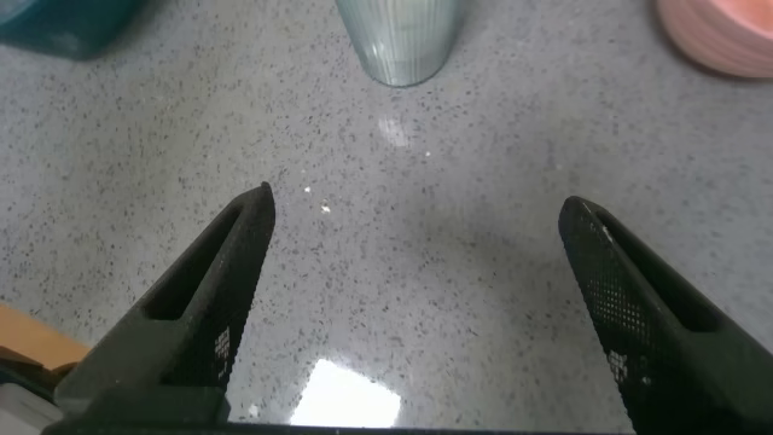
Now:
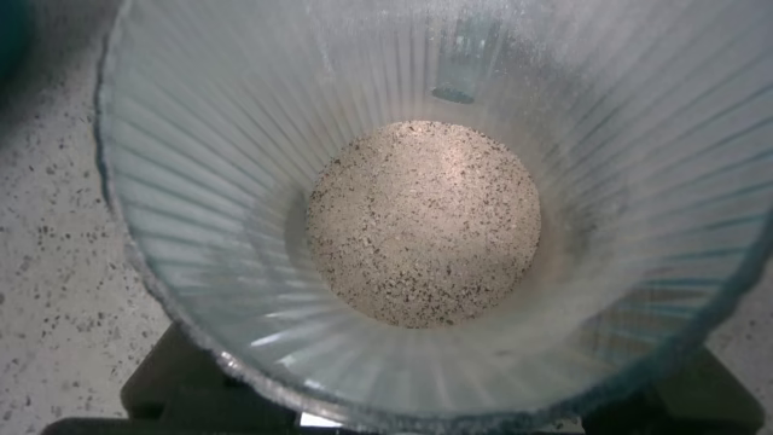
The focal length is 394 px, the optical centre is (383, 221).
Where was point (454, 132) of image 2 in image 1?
out of view
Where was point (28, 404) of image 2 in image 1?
[208, 127]
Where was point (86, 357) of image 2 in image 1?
[235, 101]
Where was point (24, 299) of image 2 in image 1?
[194, 81]
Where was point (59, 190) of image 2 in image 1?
[202, 27]
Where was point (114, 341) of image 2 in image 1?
[249, 91]
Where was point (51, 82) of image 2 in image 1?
out of view
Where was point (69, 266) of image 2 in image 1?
[216, 62]
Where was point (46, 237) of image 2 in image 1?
[200, 50]
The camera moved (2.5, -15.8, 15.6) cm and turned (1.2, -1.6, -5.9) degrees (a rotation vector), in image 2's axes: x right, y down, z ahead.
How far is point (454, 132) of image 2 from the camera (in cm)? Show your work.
In image 1: out of view, so can't triangulate
Estimated depth ≈ 16.0 cm
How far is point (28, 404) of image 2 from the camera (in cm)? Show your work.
In image 1: (208, 127)
Lens distortion: small
Without the rotation = (208, 127) rotated by (-1.2, 1.6, 5.9) degrees = (232, 120)
Shift in y = 120 − 404 = -284 px
Pixels from centre = 120 − 221 = -101 px
Depth = (focal length × move down − pixels from centre × move ahead) / shift = (394 × (-15.8) − (-101) × 15.6) / (-284) = (-6225.2 − (-1575.6)) / (-284) = -4649.6 / (-284) = 16.4 cm
